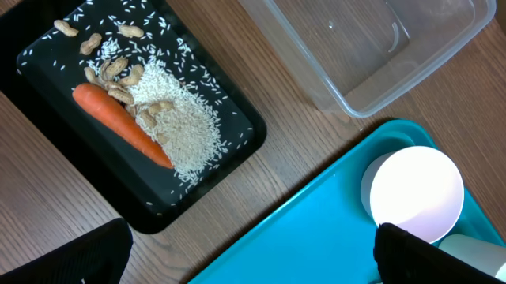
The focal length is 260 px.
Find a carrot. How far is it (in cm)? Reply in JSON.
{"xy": [99, 105], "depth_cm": 27.9}
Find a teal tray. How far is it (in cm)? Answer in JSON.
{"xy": [308, 245], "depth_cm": 33.7}
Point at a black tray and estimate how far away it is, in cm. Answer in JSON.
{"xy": [123, 174], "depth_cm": 30.9}
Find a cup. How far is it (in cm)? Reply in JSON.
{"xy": [412, 185], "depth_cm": 33.2}
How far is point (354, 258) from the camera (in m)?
0.344
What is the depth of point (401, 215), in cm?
33.5
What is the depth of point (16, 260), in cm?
30.6
